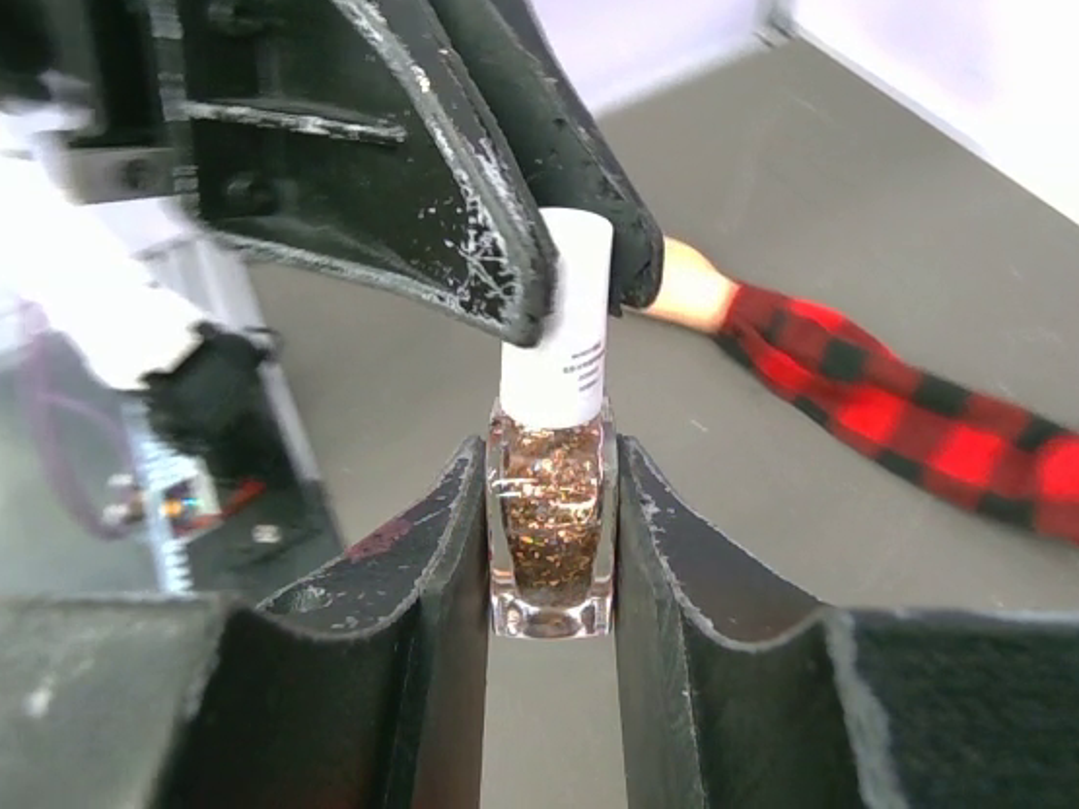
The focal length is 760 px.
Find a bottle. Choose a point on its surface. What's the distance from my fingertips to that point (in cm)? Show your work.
Where the fingertips would meet: pixel (558, 452), depth ≈ 14.9 cm
Bottle: pixel (553, 537), depth ≈ 12.0 cm
Ahead = object depth - fingertip depth = 12.0 - 14.9 = -2.9 cm
Right of the fingertips ≈ 0.0 cm
Down from the fingertips ≈ 1.0 cm
Total distance = √(ahead² + right² + down²) = √((-2.9)² + 0.0² + 1.0²) = 3.1 cm
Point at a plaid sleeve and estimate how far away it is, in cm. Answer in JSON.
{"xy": [928, 430], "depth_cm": 55.7}
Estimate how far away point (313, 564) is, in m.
0.57
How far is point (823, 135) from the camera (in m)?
0.81
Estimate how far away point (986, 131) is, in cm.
77.9
